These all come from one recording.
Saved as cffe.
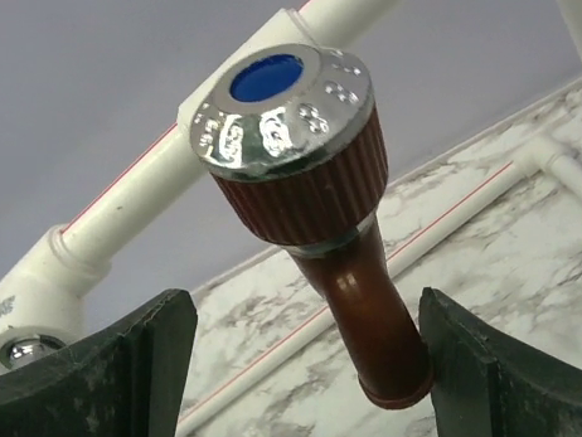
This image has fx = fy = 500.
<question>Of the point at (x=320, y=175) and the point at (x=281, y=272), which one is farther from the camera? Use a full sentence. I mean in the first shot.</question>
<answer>Looking at the point at (x=281, y=272) and the point at (x=320, y=175), the one further back is the point at (x=281, y=272).</answer>
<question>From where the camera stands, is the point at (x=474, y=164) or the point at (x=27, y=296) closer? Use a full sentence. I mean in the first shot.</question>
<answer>Between the point at (x=27, y=296) and the point at (x=474, y=164), the nearer to the camera turns out to be the point at (x=27, y=296).</answer>
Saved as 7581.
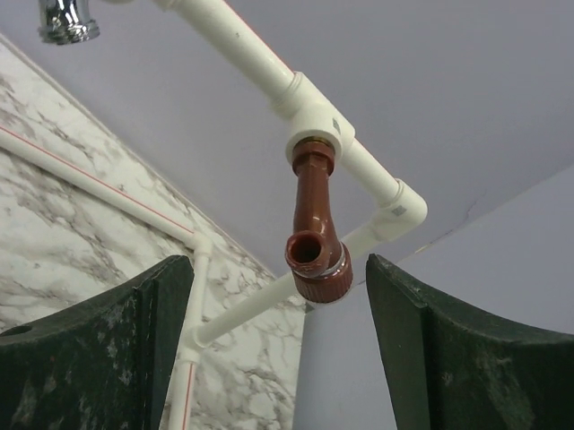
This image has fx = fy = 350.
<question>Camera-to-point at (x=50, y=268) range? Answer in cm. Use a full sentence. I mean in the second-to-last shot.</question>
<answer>The point at (x=50, y=268) lies at roughly 23.1 centimetres from the camera.</answer>
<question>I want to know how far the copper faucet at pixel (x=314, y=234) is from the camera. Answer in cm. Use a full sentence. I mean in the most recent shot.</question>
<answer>The z-distance from the camera to the copper faucet at pixel (x=314, y=234) is 17.7 centimetres.</answer>
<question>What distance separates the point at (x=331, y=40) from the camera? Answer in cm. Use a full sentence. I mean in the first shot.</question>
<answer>Measured from the camera, the point at (x=331, y=40) is 19.5 centimetres away.</answer>
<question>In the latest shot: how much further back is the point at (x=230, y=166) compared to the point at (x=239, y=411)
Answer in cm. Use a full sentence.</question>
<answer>The additional distance from the camera to the point at (x=230, y=166), beyond the point at (x=239, y=411), is 13.8 centimetres.</answer>
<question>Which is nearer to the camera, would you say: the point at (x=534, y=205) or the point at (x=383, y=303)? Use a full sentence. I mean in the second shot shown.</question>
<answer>In the comparison between the point at (x=534, y=205) and the point at (x=383, y=303), the closer to the camera is the point at (x=383, y=303).</answer>
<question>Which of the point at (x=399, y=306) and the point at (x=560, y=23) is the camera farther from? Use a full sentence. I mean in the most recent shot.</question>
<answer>Between the point at (x=399, y=306) and the point at (x=560, y=23), the greater distance from the camera belongs to the point at (x=560, y=23).</answer>
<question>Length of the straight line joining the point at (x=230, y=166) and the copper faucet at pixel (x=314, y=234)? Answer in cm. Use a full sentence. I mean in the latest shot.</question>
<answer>Measured in 3D, the distance from the point at (x=230, y=166) to the copper faucet at pixel (x=314, y=234) is 51.1 centimetres.</answer>
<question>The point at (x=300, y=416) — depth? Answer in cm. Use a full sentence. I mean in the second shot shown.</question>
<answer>Along the camera's viewing axis, the point at (x=300, y=416) is 60.7 centimetres out.</answer>
